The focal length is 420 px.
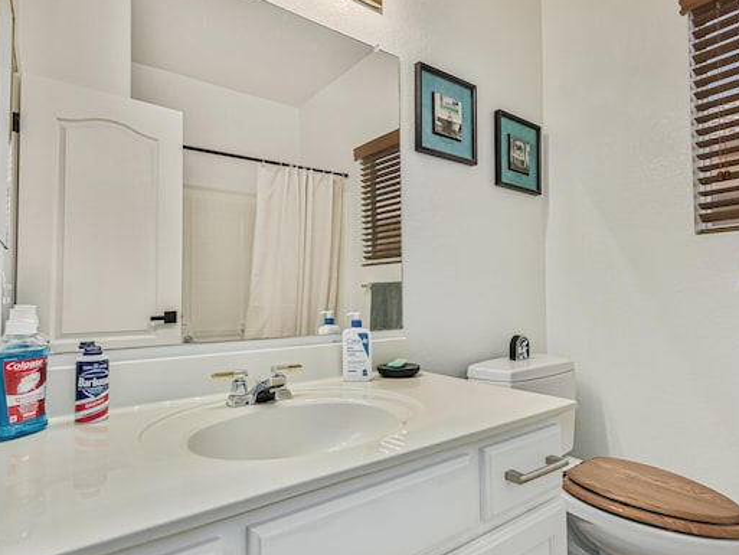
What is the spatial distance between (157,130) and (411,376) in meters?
0.87

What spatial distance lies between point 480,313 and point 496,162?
59 cm

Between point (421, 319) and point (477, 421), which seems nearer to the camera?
point (477, 421)

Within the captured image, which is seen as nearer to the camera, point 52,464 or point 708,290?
point 52,464

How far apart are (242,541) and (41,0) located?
1.03 m

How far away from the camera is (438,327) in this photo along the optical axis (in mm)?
1439

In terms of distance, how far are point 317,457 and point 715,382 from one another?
4.75 feet

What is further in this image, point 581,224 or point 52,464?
point 581,224

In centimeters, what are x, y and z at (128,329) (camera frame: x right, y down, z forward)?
(-50, 11, 85)

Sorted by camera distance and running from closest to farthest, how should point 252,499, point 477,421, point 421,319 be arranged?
point 252,499 < point 477,421 < point 421,319

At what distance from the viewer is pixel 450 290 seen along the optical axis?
1483 millimetres

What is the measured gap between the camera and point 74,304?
2.59 ft

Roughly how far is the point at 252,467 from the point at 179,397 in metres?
0.42

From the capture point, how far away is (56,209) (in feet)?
2.54

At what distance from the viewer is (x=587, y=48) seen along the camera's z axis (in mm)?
1777

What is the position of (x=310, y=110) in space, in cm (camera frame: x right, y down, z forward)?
(-17, -46, 116)

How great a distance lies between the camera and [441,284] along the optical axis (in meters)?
1.45

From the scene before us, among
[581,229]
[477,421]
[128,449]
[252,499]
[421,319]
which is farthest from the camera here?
[581,229]

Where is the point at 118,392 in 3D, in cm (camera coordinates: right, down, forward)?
(-50, 23, 80)

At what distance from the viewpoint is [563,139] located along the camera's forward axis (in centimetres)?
184

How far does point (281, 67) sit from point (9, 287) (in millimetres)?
815

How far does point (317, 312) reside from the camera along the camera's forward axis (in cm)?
115

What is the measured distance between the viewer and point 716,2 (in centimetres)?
145
